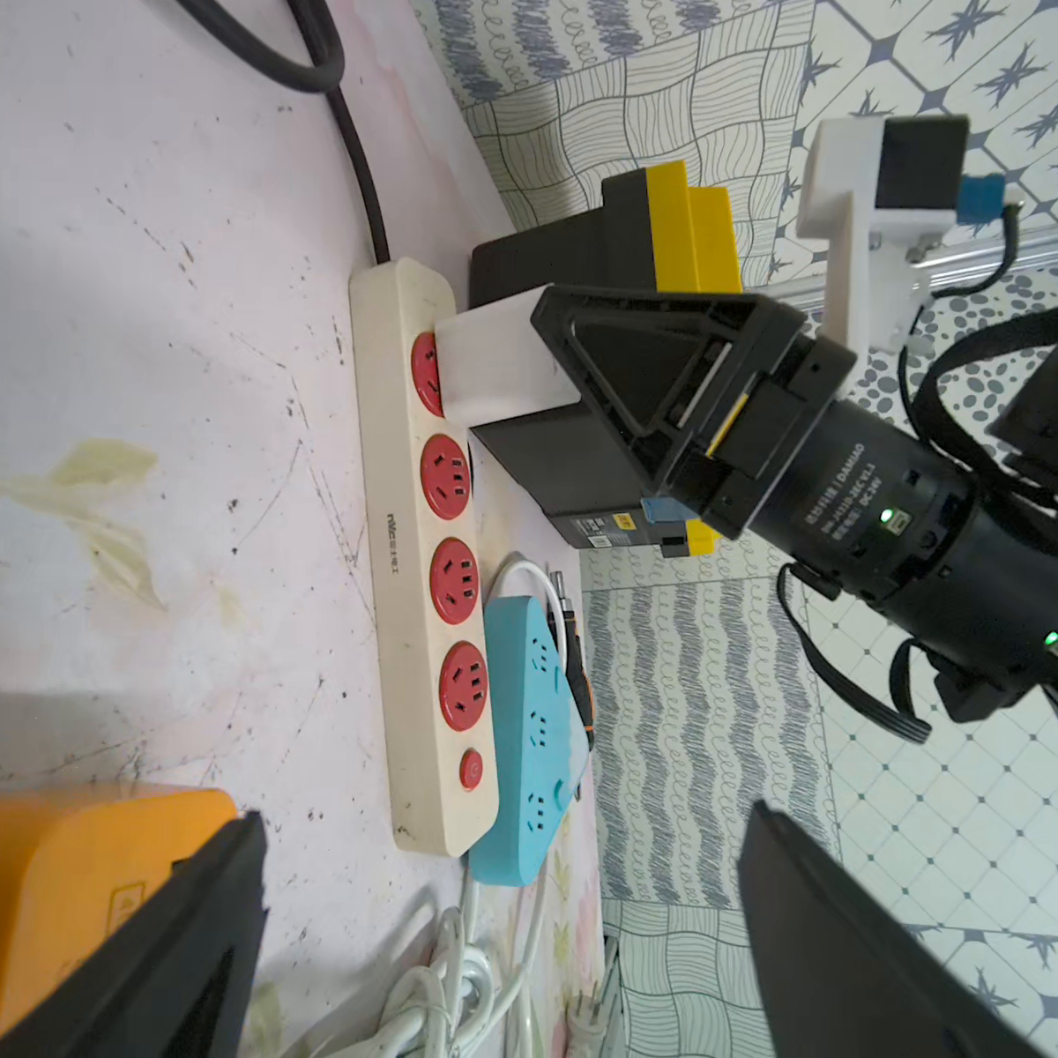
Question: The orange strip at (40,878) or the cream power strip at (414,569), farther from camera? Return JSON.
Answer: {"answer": "cream power strip"}

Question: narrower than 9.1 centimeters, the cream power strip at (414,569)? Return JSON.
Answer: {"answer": true}

